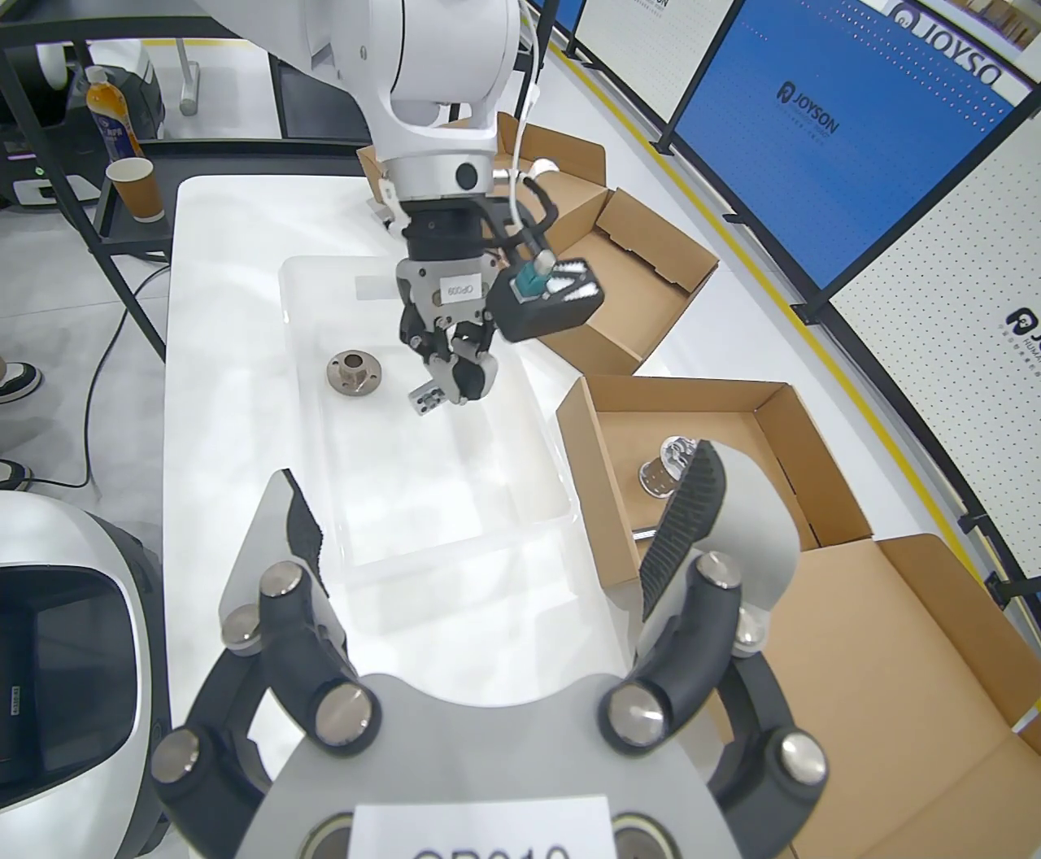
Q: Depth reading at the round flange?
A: 39.0 cm
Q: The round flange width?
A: 5.4 cm
